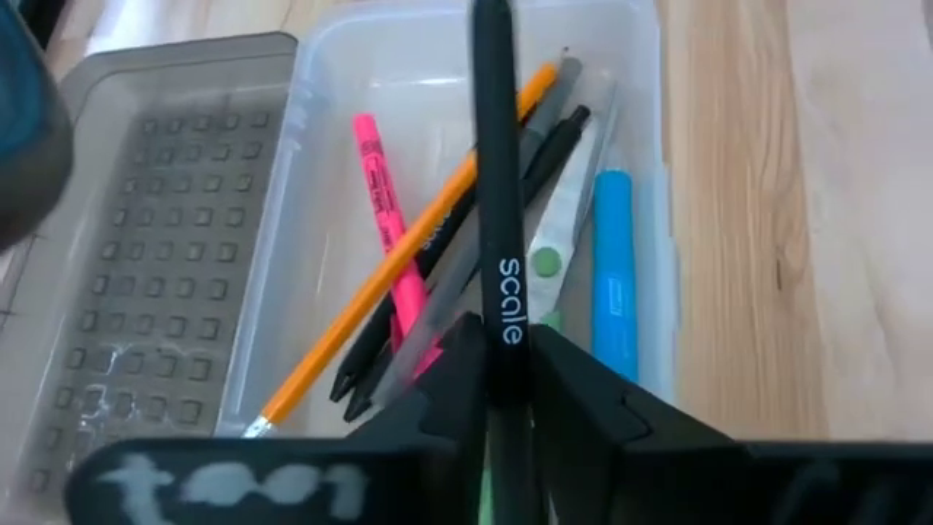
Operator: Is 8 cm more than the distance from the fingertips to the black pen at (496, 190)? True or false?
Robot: true
